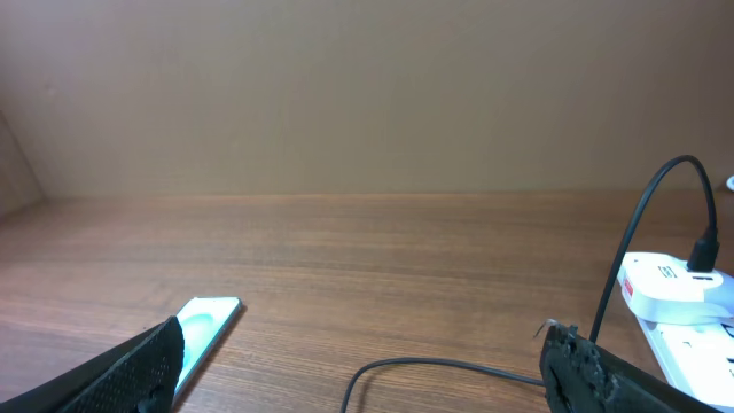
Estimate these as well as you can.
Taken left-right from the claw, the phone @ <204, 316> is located 0.17 m left.
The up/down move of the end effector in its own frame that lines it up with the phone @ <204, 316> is 0.20 m down.
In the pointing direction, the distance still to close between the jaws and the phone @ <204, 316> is 0.24 m.
